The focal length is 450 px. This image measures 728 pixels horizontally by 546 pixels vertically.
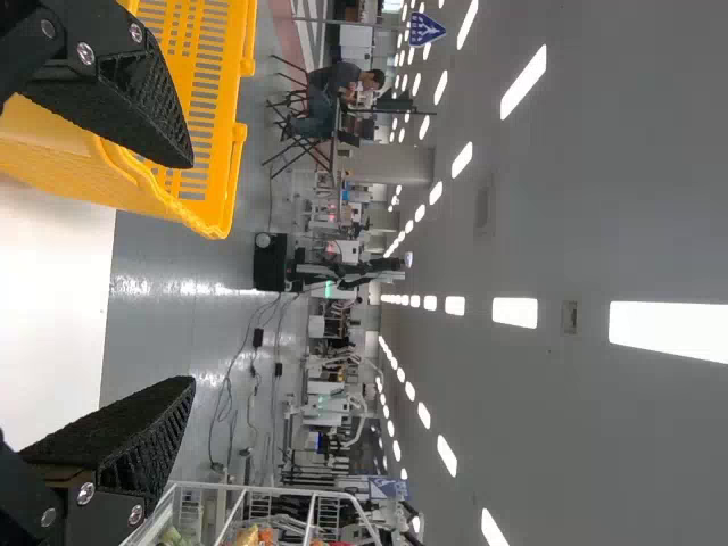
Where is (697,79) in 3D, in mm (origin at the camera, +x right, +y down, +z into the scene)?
(1719, -1004, 2323)

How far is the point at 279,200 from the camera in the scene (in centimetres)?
562.6

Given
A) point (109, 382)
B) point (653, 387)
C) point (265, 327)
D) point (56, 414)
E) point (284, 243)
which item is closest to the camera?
point (56, 414)

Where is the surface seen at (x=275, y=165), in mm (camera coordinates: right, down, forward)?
(-1087, -1227, 5228)

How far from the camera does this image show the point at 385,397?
9.589 metres

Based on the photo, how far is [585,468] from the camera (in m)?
3.123

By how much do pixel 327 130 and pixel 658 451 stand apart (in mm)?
3998

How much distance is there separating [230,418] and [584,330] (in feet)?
9.951

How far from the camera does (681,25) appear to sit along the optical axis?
8.068ft

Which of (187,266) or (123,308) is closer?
(123,308)

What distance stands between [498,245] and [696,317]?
122.76 inches

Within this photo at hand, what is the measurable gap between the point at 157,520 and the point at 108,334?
79.7cm

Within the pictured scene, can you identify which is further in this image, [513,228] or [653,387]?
[513,228]

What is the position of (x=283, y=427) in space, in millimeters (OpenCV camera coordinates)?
(-1346, 2482, 7065)

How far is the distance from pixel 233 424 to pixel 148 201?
13.671ft

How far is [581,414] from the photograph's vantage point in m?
3.217

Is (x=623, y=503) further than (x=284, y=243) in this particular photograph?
No

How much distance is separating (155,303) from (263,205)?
2552mm

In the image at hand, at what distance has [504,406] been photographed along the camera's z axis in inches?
186.95

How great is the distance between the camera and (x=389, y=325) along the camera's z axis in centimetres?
949.7

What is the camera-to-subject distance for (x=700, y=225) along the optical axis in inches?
88.27

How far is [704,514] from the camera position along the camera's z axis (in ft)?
6.879

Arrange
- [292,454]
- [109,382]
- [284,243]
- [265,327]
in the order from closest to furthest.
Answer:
1. [109,382]
2. [284,243]
3. [265,327]
4. [292,454]
